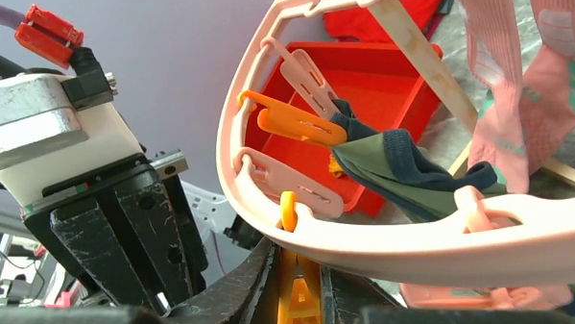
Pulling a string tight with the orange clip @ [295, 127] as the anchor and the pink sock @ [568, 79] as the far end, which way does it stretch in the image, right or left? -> right
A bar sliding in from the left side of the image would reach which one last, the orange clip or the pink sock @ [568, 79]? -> the pink sock
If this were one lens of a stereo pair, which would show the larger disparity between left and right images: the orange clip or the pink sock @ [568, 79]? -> the orange clip
